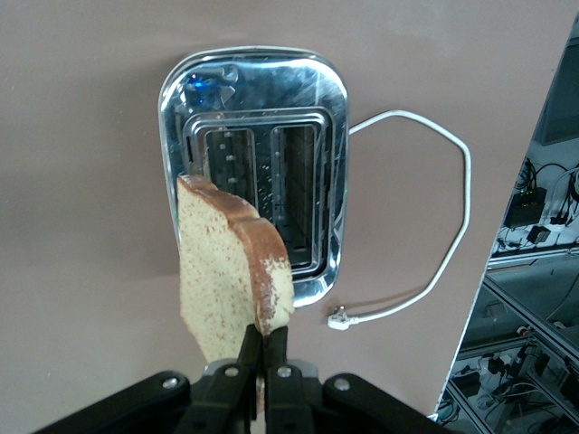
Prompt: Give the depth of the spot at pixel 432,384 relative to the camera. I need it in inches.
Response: about 31.9 inches

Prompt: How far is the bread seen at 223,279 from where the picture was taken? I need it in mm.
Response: about 183 millimeters

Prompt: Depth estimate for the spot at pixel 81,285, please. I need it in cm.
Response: about 47.9 centimeters

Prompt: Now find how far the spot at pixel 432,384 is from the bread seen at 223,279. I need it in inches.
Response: about 31.8 inches

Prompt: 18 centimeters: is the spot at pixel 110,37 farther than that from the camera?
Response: yes

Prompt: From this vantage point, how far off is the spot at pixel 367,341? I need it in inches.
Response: about 26.9 inches

